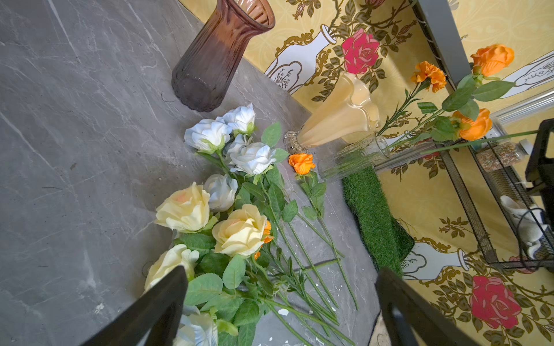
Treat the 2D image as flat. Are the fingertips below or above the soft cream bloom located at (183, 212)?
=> below
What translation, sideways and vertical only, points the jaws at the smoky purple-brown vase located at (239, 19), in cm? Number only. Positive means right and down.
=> [-5.4, -13.9]
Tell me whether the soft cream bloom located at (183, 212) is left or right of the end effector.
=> left
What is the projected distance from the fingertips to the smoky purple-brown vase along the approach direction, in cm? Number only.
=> 26.4
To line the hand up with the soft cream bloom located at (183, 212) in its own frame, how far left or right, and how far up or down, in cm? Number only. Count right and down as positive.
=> [-11.9, 6.8]
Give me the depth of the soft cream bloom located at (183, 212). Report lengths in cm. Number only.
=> 24.2
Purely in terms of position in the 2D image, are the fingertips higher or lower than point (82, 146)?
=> lower
